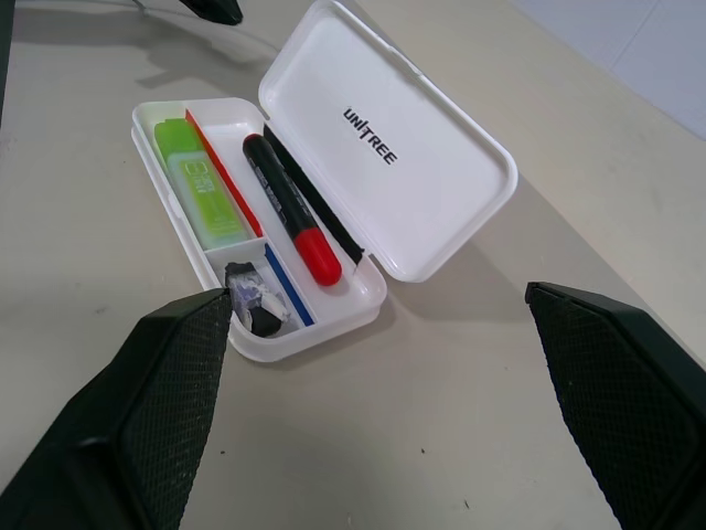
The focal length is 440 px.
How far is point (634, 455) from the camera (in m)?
0.066
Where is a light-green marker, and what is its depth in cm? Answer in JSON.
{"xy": [201, 186], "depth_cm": 27.3}
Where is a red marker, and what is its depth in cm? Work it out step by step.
Position in the image: (289, 211)
Opposite edges: (279, 218), (304, 203)
Span in the image = √((304 - 279)² + (218 - 203)²) = 29 px
Real span ≈ 2.0 cm
Distance from the camera = focal length · real span / span in the image = 440 · 2.0 / 29 = 30.3 cm
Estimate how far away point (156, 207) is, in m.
0.280
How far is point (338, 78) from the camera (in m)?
0.306
